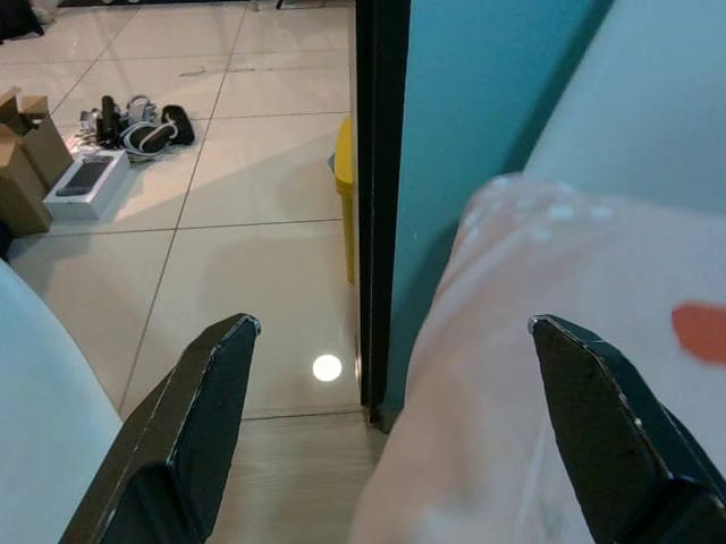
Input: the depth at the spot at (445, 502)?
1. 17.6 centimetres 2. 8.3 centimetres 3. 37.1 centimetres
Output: 1.
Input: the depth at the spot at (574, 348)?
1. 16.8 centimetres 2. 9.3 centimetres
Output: 2.
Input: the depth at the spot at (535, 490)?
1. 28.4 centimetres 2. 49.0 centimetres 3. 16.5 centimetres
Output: 3.
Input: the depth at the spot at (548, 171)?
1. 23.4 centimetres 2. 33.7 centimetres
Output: 2.
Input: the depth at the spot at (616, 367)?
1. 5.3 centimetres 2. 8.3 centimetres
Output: 2.
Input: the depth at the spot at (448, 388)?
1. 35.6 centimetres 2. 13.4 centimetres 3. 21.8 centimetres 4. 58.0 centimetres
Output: 3.
